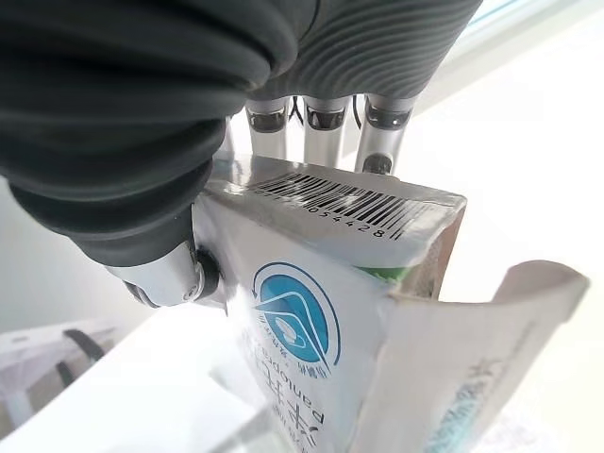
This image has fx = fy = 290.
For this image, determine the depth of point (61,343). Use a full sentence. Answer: Point (61,343) sits 51.9cm from the camera.
